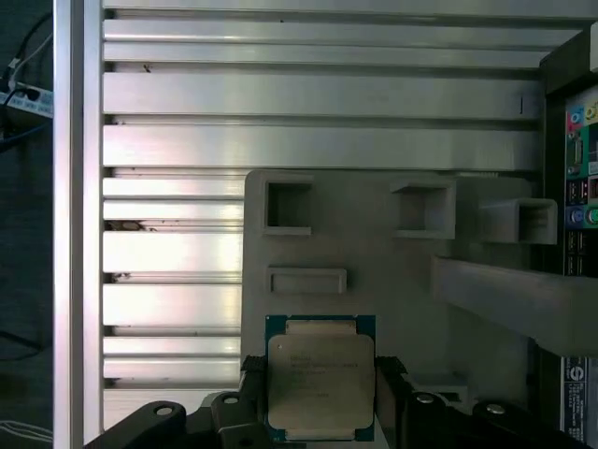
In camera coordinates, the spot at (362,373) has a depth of fourteen centimetres.
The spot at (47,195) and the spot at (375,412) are one hundred twenty centimetres apart.
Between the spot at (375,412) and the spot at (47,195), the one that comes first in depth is the spot at (375,412).
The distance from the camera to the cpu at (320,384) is fourteen centimetres.
